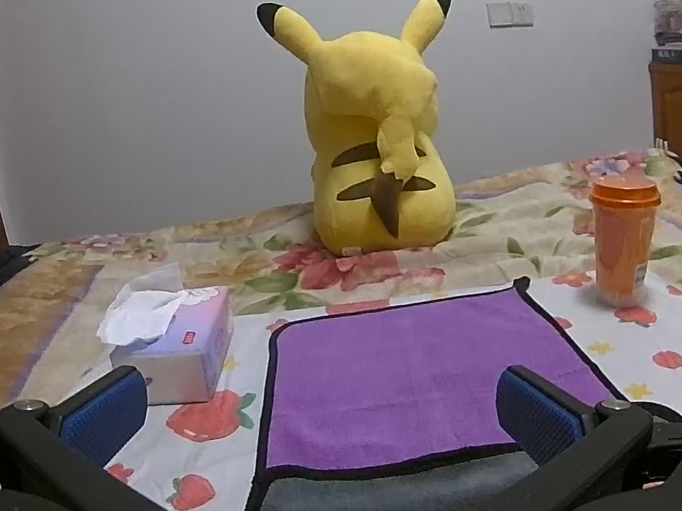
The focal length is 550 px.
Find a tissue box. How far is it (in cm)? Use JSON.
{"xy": [180, 367], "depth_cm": 47.2}
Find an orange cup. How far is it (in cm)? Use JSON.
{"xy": [626, 202], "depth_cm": 50.3}
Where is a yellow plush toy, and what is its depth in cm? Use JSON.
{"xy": [383, 186], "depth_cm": 80.9}
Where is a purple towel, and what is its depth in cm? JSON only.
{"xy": [395, 384], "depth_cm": 46.9}
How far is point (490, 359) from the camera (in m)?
0.485
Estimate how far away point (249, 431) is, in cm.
43.3
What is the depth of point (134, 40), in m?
1.703
